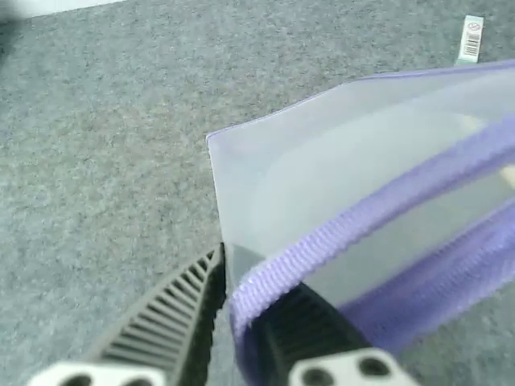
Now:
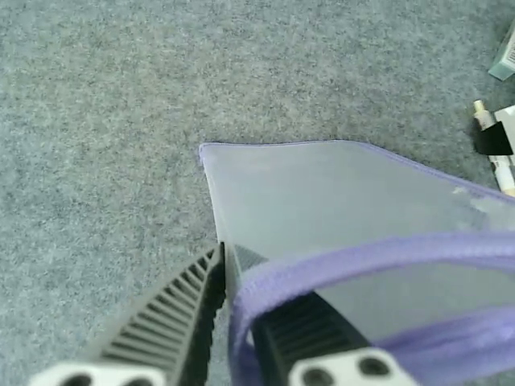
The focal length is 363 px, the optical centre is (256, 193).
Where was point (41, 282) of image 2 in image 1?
[42, 357]
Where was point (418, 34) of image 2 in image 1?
[375, 57]
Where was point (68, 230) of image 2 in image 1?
[69, 297]
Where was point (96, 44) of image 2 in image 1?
[89, 128]
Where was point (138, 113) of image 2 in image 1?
[130, 176]
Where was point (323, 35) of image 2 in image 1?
[289, 78]
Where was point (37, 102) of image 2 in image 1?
[38, 186]
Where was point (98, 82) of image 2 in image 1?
[91, 158]
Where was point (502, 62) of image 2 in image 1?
[460, 57]
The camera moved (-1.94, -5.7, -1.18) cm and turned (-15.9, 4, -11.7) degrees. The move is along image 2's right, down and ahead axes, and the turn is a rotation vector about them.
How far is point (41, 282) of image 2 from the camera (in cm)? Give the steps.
Same point in image 1: (42, 357)
Lens distortion: small
Without the rotation = (42, 357) rotated by (15.9, -4, 11.7) degrees = (4, 205)
Shift in y = 205 - 282 = -77 px
Pixels from centre = 205 - 193 = 12 px
Depth = (focal length * move down - pixels from centre * move ahead) / shift = (363 * (-5.7) - 12 * (-1.18)) / (-77) = (-2069.1 - (-14.16)) / (-77) = -2054.94 / (-77) = 26.7 cm
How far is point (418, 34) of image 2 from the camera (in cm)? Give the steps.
Same point in image 1: (375, 57)
Lens distortion: small
Without the rotation = (375, 57) rotated by (15.9, -4, 11.7) degrees = (402, -39)
Shift in y = -39 - 34 = -73 px
Pixels from centre = -39 - 193 = -232 px
Depth = (focal length * move down - pixels from centre * move ahead) / shift = (363 * (-5.7) - (-232) * (-1.18)) / (-73) = (-2069.1 - 273.76) / (-73) = -2342.86 / (-73) = 32.1 cm
